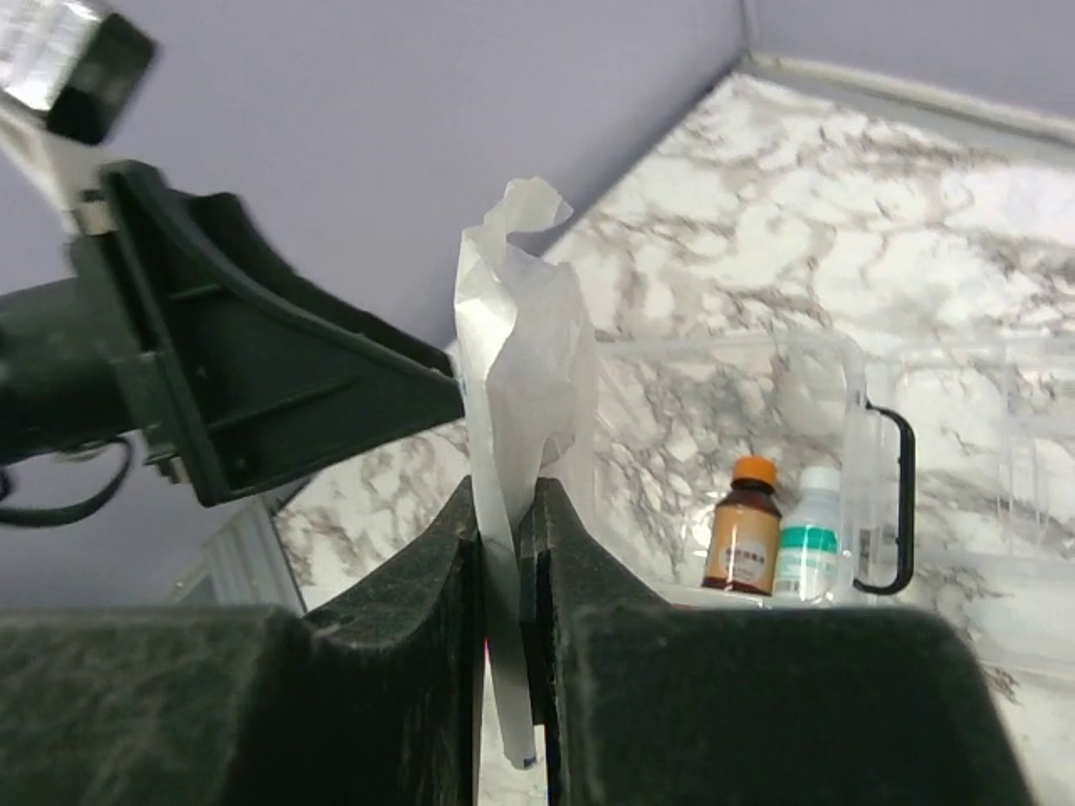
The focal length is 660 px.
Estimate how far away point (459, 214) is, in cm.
67.7
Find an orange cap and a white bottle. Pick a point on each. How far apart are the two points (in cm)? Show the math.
Orange cap: at (756, 469), depth: about 44.8 cm
White bottle: at (808, 558), depth: about 39.5 cm
Offset across the image: about 5.1 cm
Depth offset = 44.8 - 39.5 = 5.3 cm
Total distance = sqrt(offset across the image^2 + depth offset^2) = sqrt(5.1^2 + 5.3^2) = 7.4 cm
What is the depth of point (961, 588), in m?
0.390
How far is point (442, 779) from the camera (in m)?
0.065
